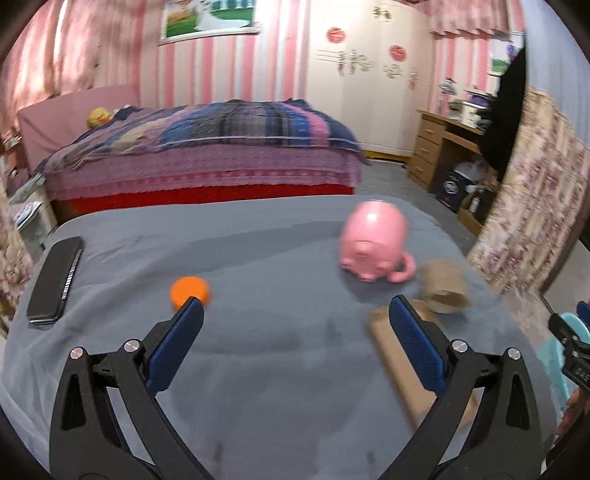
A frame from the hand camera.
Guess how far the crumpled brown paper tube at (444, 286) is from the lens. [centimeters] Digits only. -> 19.9
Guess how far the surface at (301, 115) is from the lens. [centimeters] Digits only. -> 115.4
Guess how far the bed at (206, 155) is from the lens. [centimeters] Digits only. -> 98.6
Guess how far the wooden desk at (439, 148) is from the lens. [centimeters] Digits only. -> 162.1
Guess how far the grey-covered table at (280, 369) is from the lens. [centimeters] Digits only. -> 16.5
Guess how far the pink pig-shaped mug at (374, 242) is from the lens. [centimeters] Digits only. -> 22.7
